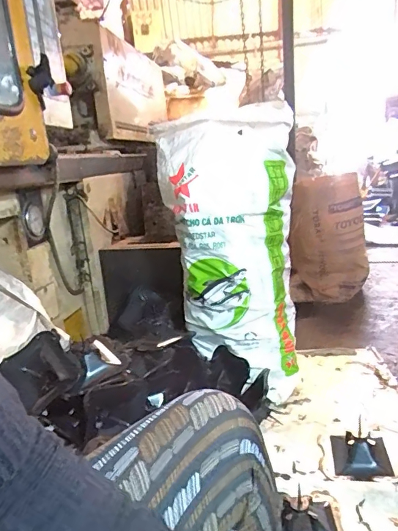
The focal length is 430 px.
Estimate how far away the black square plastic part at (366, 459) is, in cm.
105.3
